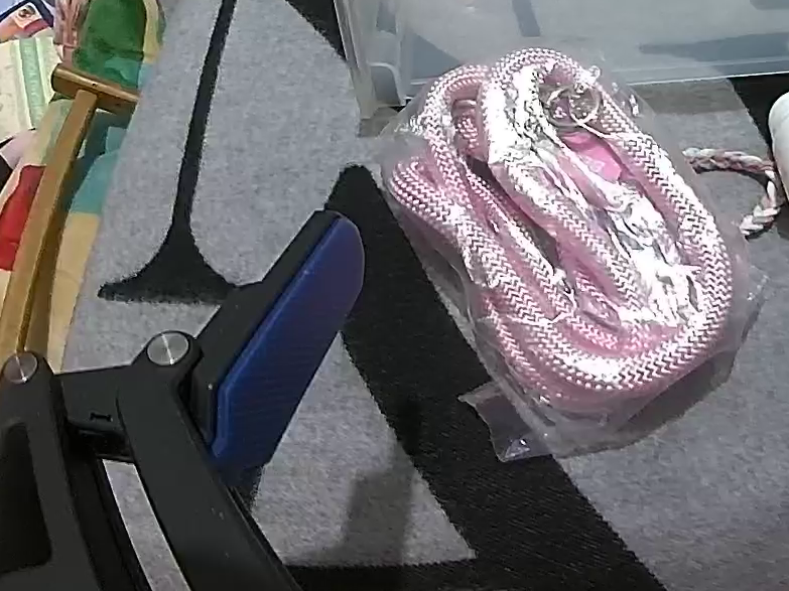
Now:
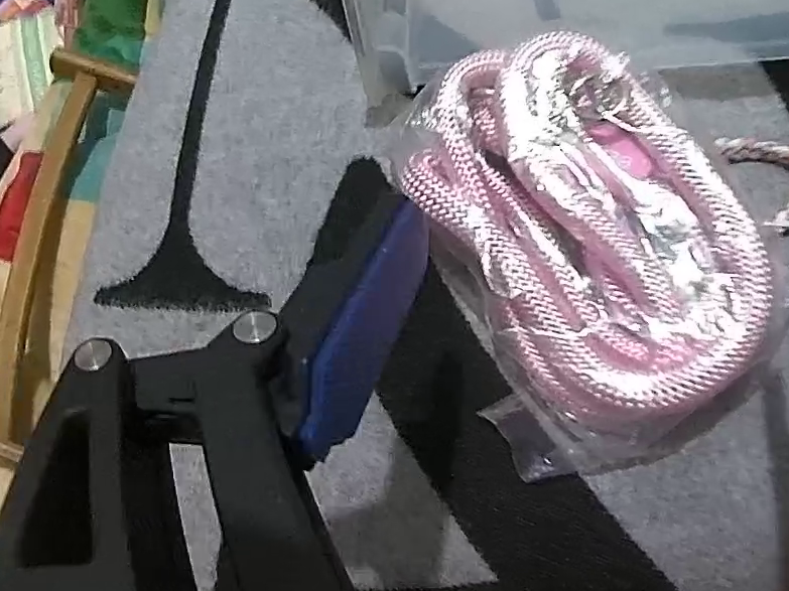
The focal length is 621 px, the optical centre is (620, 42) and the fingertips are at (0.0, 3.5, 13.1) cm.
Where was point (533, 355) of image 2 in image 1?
[510, 343]
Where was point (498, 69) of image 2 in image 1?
[479, 82]
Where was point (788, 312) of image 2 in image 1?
[752, 306]
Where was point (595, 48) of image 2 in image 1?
[569, 63]
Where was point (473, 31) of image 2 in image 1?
[461, 51]
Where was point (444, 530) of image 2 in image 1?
[427, 509]
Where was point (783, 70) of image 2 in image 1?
[753, 86]
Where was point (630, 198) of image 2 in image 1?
[601, 199]
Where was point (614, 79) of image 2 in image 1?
[586, 89]
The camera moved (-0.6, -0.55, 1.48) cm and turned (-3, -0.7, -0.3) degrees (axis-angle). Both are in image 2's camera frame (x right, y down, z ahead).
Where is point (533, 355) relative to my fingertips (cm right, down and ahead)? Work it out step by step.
In image 1: (510, 343)
Lens distortion: large, but it mostly cancels out here
With the camera's turn undone = (510, 343) rotated by (3, 0.7, 0.3) degrees = (519, 303)
Parallax in y = 303 − 355 = -52 px
Pixels from centre = 303 − 42 = 261 px
Depth = (focal length × move down − pixels from centre × move ahead) ÷ parallax = (621 × (-0.55) − 261 × 1.48) ÷ (-52) = (-341.55 − 386.28) ÷ (-52) = -727.83 ÷ (-52) = 14.0 cm
Right of the camera ≈ -2.2 cm
Down from the camera ≈ 7.8 cm
From the fingertips = (right, down, depth) − fingertips = (-2.2, 7.8, 14.0) − (0.0, 3.5, 13.1) = (-2.2, 4.3, 0.9) cm
Would the fingertips close on that exact spot? no
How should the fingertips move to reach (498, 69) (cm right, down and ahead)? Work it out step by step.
In image 1: (479, 82)
Lens distortion: small
With the camera's turn undone = (479, 82) rotated by (3, 0.7, 0.3) degrees = (487, 49)
Parallax in y = 49 − 69 = -20 px
Pixels from centre = 49 − 42 = 7 px
Depth = (focal length × move down − pixels from centre × move ahead) ÷ parallax = (621 × (-0.55) − 7 × 1.48) ÷ (-20) = (-341.55 − 10.36) ÷ (-20) = -351.91 ÷ (-20) = 17.6 cm
Right of the camera = (x − centre x) × depth ÷ focal length = (498 − 620) × 17.6 ÷ 621 = -3.5 cm
Down from the camera = (y − centre y) × depth ÷ focal length = (69 − 42) × 17.6 ÷ 621 = 0.8 cm
From the fingertips = (right, down, depth) − fingertips = (-3.5, 0.8, 17.6) − (0.0, 3.5, 13.1) = (-3.5, -2.7, 4.5) cm
Would the fingertips close on that exact spot? no
